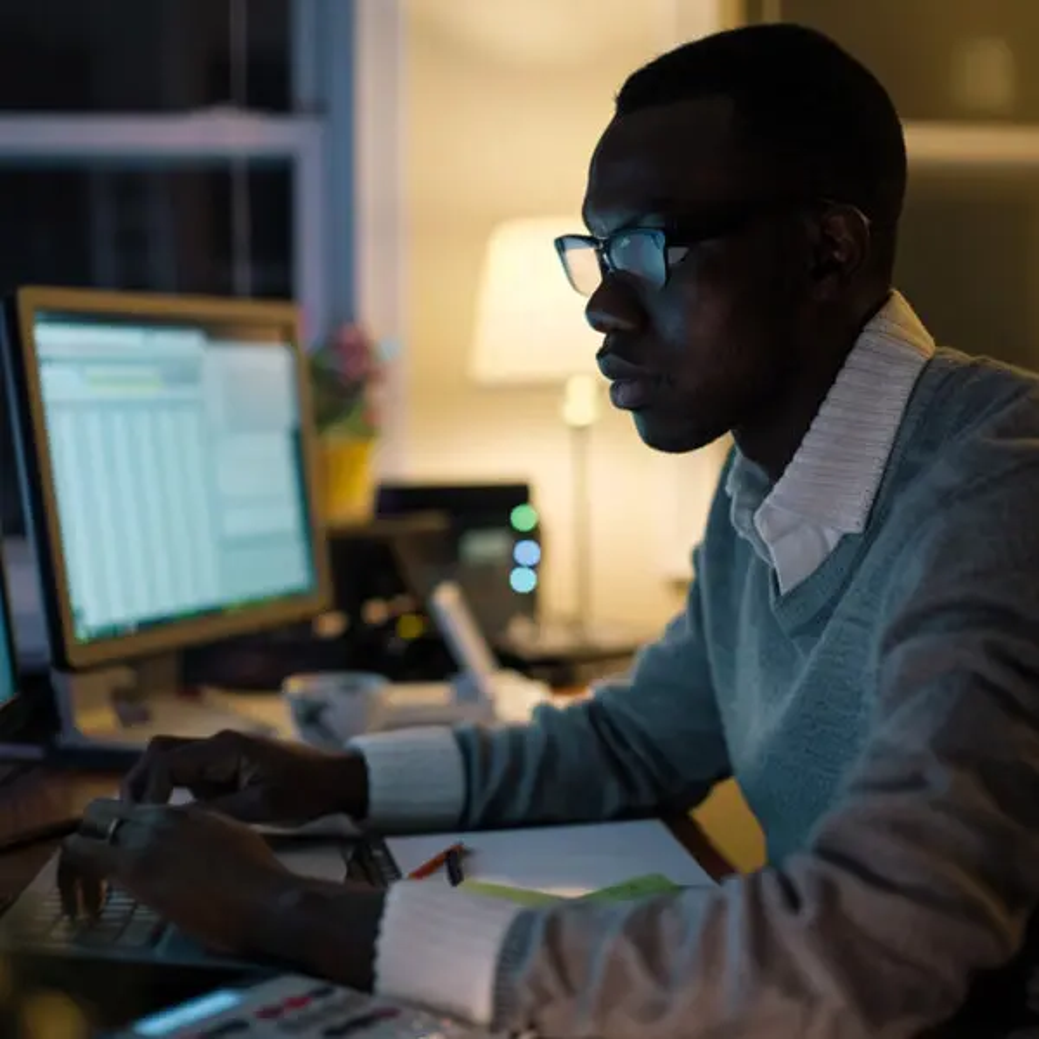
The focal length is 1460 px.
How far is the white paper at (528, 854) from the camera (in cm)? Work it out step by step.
Opposite edges: (400, 871), (690, 852)
Actual size across the view ≈ 23.6 cm
Apparent size = √((690 − 400)² + (871 − 852)²) = 291 px
Depth = focal length × actual size / apparent size = 1460 × 23.6 / 291 = 118.4 cm
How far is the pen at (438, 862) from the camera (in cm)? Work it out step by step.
Opposite edges: (407, 874), (464, 874)
Actual size across the view ≈ 4.4 cm
Apparent size = 464 − 407 = 57 px
Depth = focal length × actual size / apparent size = 1460 × 4.4 / 57 = 112.7 cm
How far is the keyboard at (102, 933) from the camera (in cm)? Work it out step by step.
Opposite edges: (0, 926), (170, 927)
Actual size across the view ≈ 11.3 cm
Apparent size = √((170 − 0)² + (927 − 926)²) = 170 px
Depth = focal length × actual size / apparent size = 1460 × 11.3 / 170 = 97.0 cm
